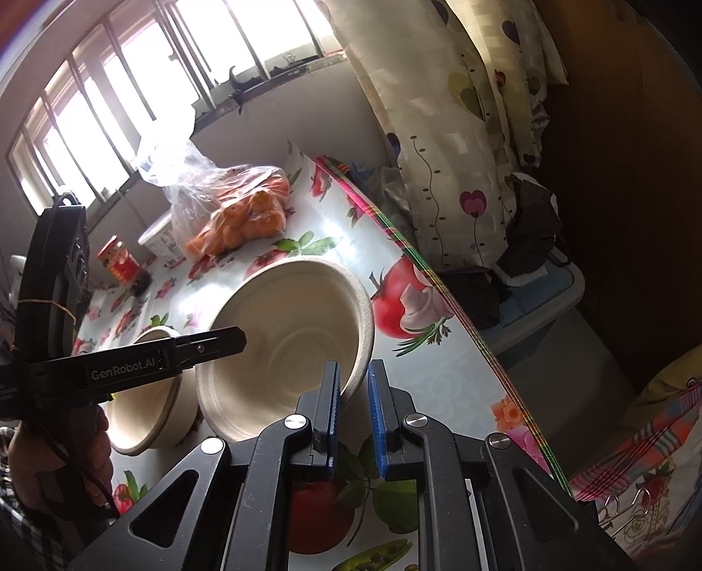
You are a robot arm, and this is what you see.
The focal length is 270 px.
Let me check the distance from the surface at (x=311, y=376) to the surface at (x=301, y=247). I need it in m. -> 0.177 m.
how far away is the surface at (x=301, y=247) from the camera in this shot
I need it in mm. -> 312 mm.
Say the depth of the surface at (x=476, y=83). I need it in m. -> 0.268 m.
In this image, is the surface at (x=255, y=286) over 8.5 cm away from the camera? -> Yes.
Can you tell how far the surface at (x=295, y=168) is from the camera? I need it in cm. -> 47.8 cm.
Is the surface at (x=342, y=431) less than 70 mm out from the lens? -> No.
